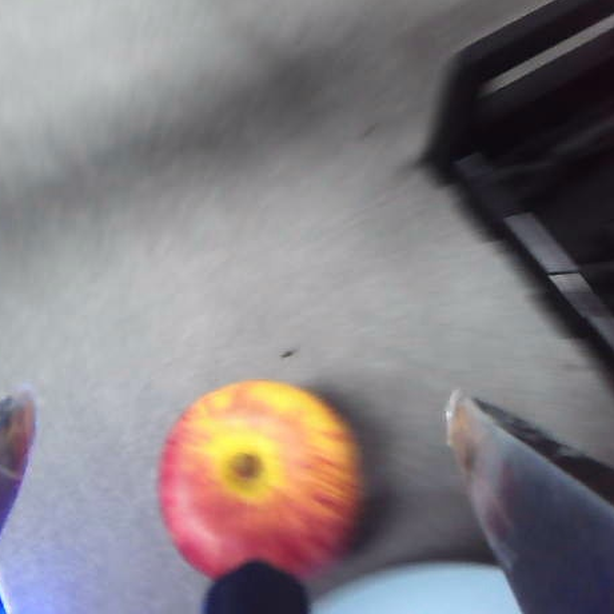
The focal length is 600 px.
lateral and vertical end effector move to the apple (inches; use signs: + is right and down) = +0.2, +2.7
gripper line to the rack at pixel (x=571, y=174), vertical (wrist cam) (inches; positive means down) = -1.0
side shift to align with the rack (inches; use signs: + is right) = +5.4
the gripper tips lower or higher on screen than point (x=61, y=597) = higher
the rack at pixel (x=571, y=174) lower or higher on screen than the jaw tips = higher
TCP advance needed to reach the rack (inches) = 5.6
